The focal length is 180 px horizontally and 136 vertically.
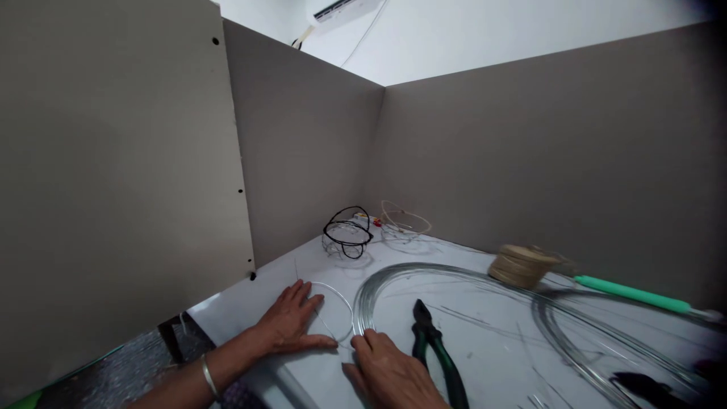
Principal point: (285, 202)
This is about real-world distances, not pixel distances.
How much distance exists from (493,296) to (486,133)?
2.489 feet

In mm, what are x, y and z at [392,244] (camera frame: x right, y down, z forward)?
(356, 187, 599)

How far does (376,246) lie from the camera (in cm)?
58.6

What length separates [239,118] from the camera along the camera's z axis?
28.3 centimetres

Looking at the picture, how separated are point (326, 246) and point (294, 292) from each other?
21.6 centimetres

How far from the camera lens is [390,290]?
41.0 centimetres

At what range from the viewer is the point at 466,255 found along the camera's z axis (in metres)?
0.534

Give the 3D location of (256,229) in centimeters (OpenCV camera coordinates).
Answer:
(-6.4, 8.3, 40.8)

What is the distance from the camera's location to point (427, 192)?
0.705 m

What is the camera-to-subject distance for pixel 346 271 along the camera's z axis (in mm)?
466

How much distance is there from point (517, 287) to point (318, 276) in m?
0.462

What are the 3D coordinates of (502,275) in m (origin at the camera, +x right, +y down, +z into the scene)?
(0.516, 0.233, 0.428)

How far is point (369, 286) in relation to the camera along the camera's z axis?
16.50 inches

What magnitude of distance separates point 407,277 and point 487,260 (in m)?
0.275

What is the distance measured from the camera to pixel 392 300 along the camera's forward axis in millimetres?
384

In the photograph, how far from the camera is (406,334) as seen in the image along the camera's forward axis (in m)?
0.321
